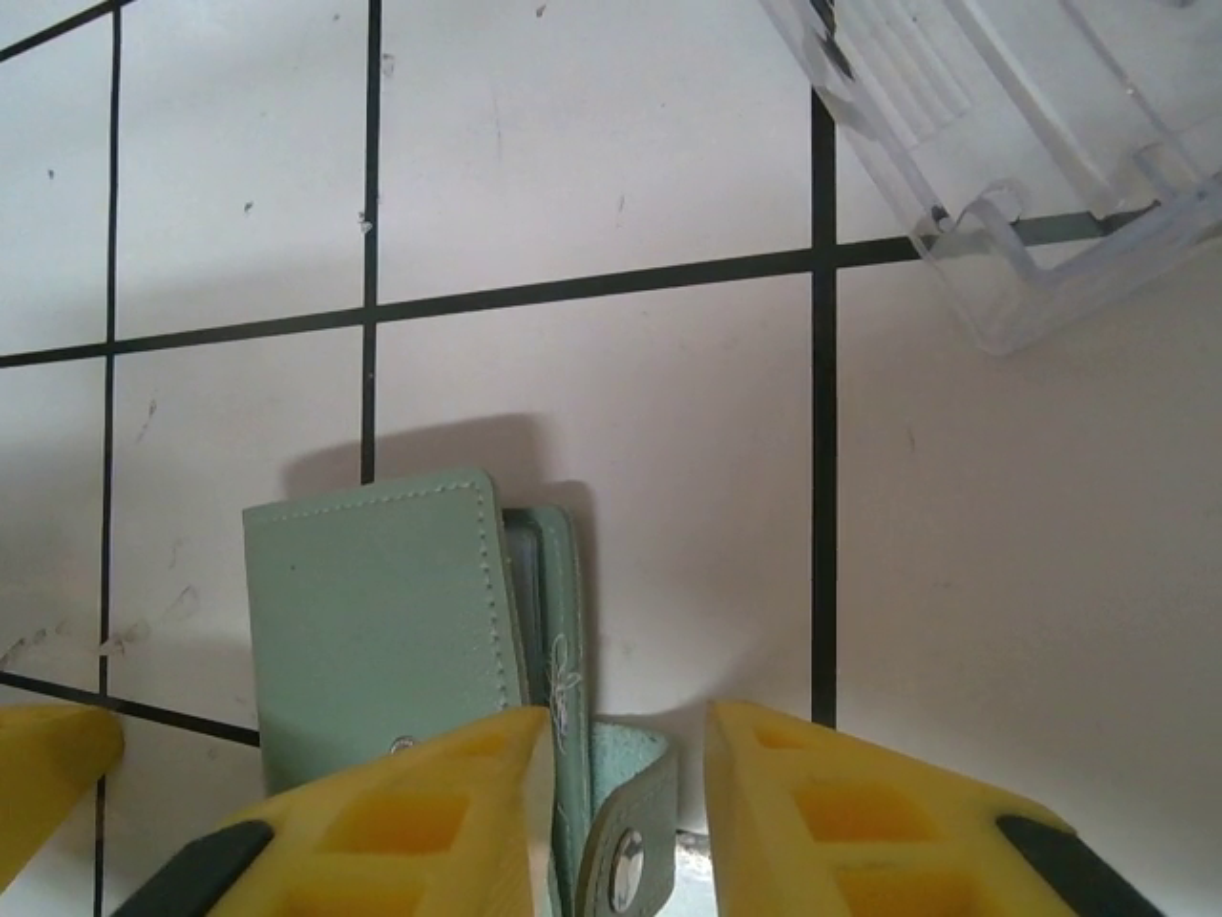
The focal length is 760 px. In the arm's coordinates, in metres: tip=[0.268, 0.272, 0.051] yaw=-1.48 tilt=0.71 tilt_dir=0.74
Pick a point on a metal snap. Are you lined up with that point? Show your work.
Metal snap: pixel (631, 851)
Going straight down, the gripper lands at: (734, 683)
Offset right in the image ≈ -0.009 m
Offset up in the image ≈ -0.021 m
Image right, in the arm's axes = (cos(yaw), sin(yaw)) = (cos(-1.48), sin(-1.48)) = (0.091, -0.996)
Image up, in the arm's axes = (-sin(yaw), cos(yaw)) = (0.996, 0.091)
Move = offset right × image right + offset up × image up = -0.009 × (0.091, -0.996) + (-0.021) × (0.996, 0.091) = (-0.022, 0.007) m
Target = tip + move = (0.268, 0.272) + (-0.022, 0.007) = (0.246, 0.279) m
Length of the move = √((-0.022)² + 0.007²) = 0.023 m
Lined up (within 0.02 m)? 0.023 ≥ 0.02, so no
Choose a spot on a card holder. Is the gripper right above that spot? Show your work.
Card holder: pixel (417, 610)
Going straight down, the gripper lands at: (734, 683)
Offset right in the image ≈ -0.051 m
Offset up in the image ≈ 0.013 m
Image right, in the arm's axes = (cos(yaw), sin(yaw)) = (cos(-1.48), sin(-1.48)) = (0.091, -0.996)
Image up, in the arm's axes = (-sin(yaw), cos(yaw)) = (0.996, 0.091)
Move = offset right × image right + offset up × image up = -0.051 × (0.091, -0.996) + 0.013 × (0.996, 0.091) = (0.008, 0.052) m
Target = tip + move = (0.268, 0.272) + (0.008, 0.052) = (0.276, 0.324) m
Length of the move = √(0.008² + 0.052²) = 0.053 m
Lined up (within 0.02 m)? 0.053 ≥ 0.02, so no
